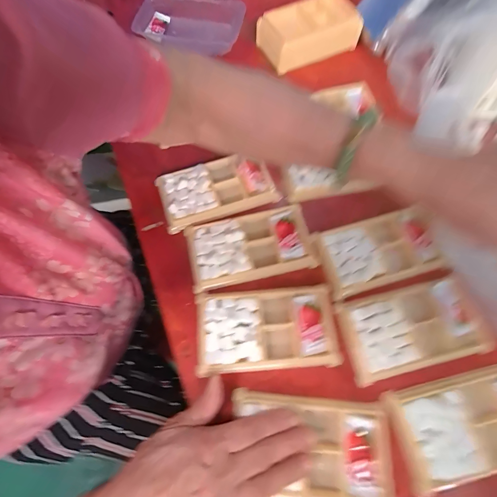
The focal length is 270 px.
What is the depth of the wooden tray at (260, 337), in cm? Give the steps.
Edge pixels: (198, 336), (334, 325)
Real size: about 13.7 cm
Size in the image = sqrt((334 - 198)^2 + (336 - 325)^2) = 136 px
Distance from the camera = focal length * real size / size in the image = 270 * 13.7 / 136 = 27.2 cm
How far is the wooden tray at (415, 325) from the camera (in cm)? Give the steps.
Edge pixels: (347, 348), (477, 312)
Real size: about 13.6 cm
Size in the image = sqrt((477 - 347)^2 + (348 - 312)^2) = 135 px
Distance from the camera = focal length * real size / size in the image = 270 * 13.6 / 135 = 27.2 cm
